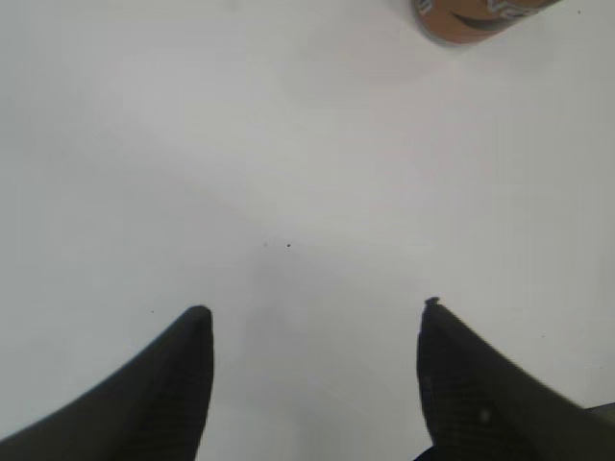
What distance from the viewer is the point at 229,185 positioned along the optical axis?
0.250 metres

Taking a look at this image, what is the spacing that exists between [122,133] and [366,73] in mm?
130

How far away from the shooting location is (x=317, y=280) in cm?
26.3

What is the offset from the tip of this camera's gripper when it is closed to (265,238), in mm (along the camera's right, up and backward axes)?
(-25, 19, -135)

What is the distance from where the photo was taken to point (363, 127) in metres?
0.258

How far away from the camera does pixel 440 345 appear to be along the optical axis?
0.335 feet

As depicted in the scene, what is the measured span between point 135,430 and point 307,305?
0.196 m

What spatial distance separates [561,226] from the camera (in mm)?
283

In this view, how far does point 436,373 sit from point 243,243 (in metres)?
0.163

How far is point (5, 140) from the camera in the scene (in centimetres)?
23.1

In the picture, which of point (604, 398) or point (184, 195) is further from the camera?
point (604, 398)

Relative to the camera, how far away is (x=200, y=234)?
0.820 ft

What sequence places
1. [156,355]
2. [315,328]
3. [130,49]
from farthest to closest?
[315,328], [130,49], [156,355]

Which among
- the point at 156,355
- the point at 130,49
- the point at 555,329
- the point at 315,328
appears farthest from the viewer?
the point at 555,329

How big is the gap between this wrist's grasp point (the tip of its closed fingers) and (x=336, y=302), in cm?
14.7

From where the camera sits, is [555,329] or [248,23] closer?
[248,23]

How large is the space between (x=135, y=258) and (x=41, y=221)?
0.157 feet

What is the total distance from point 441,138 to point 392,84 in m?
0.041

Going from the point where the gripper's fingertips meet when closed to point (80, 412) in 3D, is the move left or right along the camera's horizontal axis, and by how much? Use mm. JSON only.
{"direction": "left", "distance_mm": 37}

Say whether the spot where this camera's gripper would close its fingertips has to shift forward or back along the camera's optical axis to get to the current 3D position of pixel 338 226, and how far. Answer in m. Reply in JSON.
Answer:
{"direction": "forward", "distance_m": 0.141}

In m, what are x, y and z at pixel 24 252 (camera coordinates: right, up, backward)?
(-0.141, -0.018, -0.238)

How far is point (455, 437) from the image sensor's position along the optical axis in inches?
3.74

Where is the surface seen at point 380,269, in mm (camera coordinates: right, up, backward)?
(41, -31, -268)

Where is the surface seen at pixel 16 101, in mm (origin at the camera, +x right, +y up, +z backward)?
(-140, 55, -230)

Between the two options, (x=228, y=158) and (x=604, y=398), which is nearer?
(x=228, y=158)

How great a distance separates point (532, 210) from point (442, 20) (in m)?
0.123

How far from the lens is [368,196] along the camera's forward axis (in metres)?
0.262
